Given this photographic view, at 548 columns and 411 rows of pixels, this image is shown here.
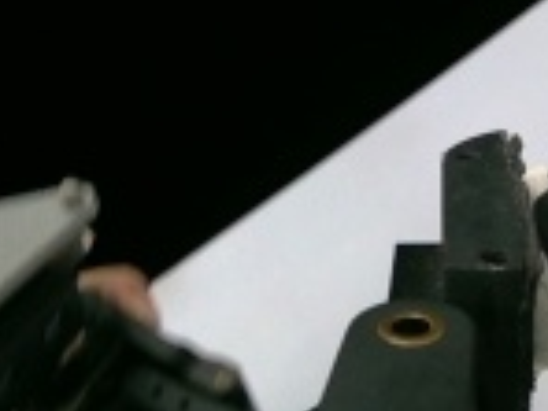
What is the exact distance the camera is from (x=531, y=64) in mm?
489

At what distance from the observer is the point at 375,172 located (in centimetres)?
50.4

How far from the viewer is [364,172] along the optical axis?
51.3 cm

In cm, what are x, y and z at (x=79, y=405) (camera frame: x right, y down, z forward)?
(-5.2, 5.6, 25.0)

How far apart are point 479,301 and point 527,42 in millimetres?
478

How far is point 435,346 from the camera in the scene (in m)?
0.067

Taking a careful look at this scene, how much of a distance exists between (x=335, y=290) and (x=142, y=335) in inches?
7.26

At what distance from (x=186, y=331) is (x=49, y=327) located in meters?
0.256

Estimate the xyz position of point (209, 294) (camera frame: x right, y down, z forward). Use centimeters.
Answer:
(-3.5, 5.3, 51.1)

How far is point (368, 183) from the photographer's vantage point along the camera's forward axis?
0.500 meters

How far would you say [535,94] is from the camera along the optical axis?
459mm

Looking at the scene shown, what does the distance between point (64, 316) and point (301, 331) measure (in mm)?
195

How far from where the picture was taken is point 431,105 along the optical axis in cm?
52.5

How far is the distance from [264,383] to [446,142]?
0.176 m

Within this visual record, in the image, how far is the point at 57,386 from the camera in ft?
0.808

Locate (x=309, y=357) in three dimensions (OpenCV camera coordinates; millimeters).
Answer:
(19, 73, 403)

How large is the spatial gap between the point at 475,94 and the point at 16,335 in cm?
34.6

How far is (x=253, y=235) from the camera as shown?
0.535m
